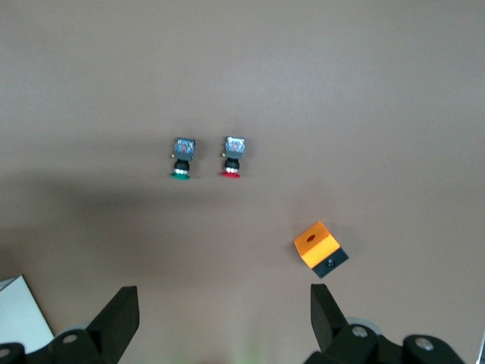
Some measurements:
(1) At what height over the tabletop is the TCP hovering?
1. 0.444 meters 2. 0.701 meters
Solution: 1.
